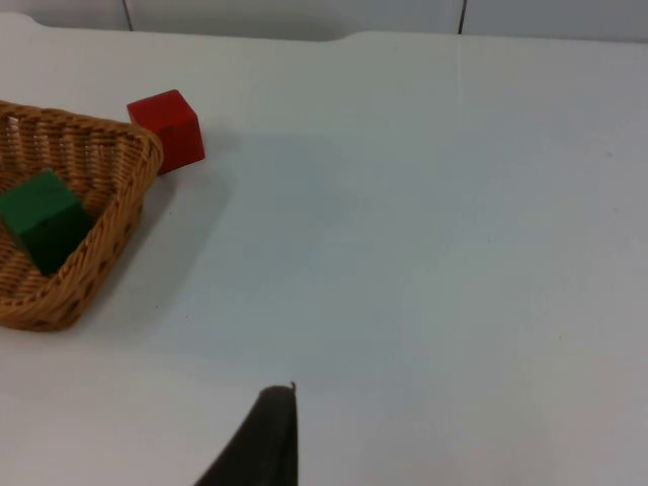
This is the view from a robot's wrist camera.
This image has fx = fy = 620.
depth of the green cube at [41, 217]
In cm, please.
45.0 cm

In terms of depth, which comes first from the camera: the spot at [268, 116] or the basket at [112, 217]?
the basket at [112, 217]

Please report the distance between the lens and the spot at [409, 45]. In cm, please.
71.0 cm

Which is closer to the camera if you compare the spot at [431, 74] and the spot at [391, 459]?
the spot at [391, 459]

